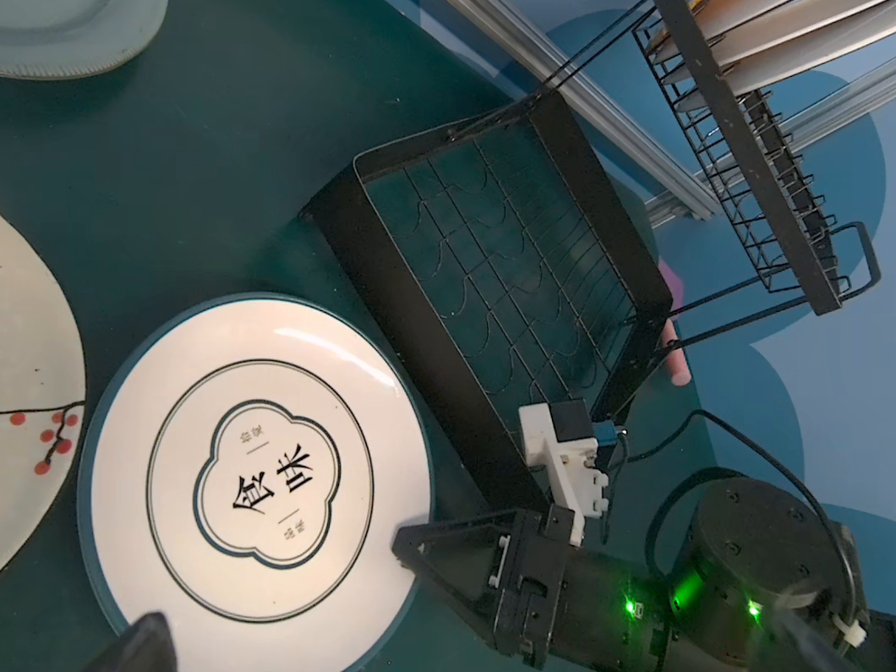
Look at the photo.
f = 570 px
how far in front of the tool tip is the white flower-outlined round plate at (256, 452), along the approach
Roughly is fine. Answer in a sentence. Moving straight along its axis, the tool tip reaches the level of the white flower-outlined round plate at (256, 452) after 18 cm.
The white flower-outlined round plate at (256, 452) sits on which side of the fingers, left or right? Answer in a sentence. To grasp the white flower-outlined round plate at (256, 452), the jaws have to slide left.
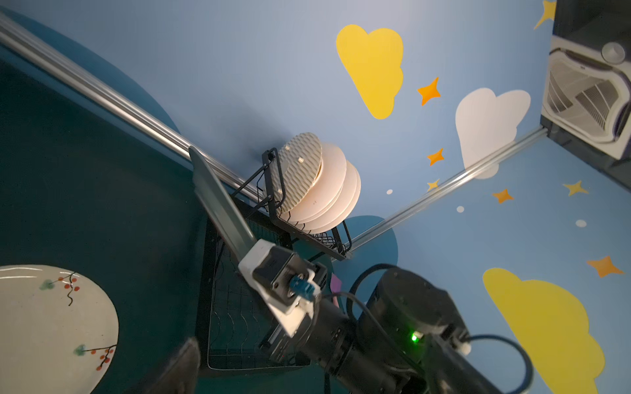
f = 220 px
how far in front of the tool tip is the cream plate at (58, 312), along the approach
Roughly is fine. Answer in a sentence. Moving straight along its axis, the tool tip reaches the level of the cream plate at (58, 312) after 16 cm.
The cream plate at (58, 312) sits on which side of the fingers, left or right? Answer in a sentence. To grasp the cream plate at (58, 312), the jaws have to slide left.
